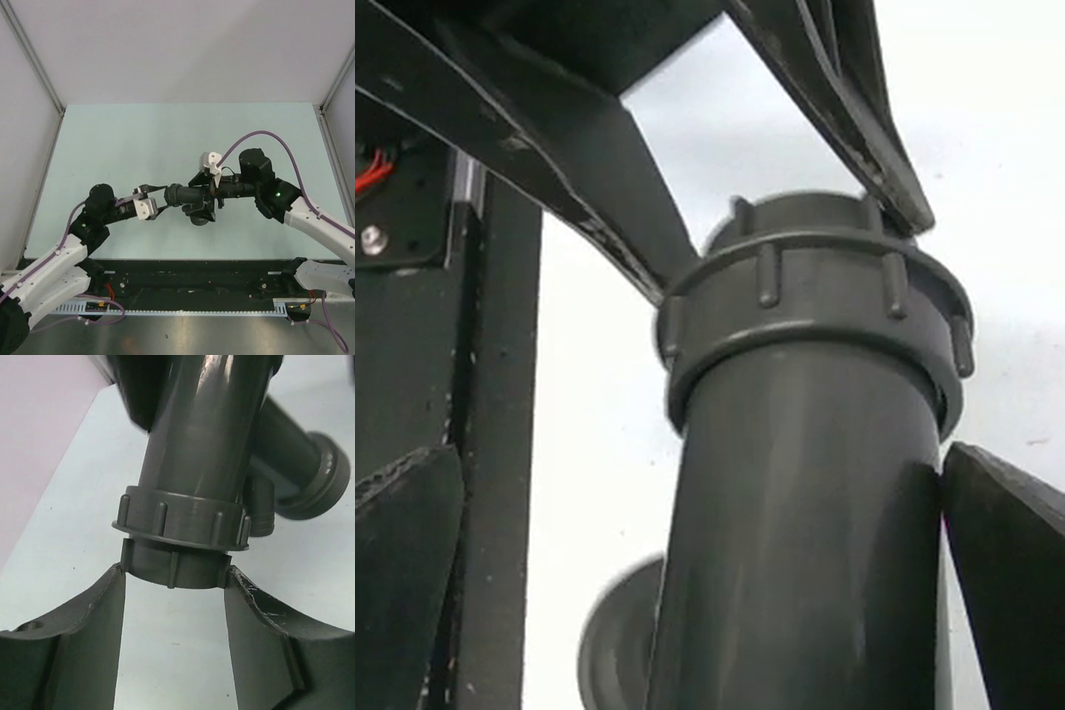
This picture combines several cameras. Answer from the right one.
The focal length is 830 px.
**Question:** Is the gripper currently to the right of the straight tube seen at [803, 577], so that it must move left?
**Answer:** no

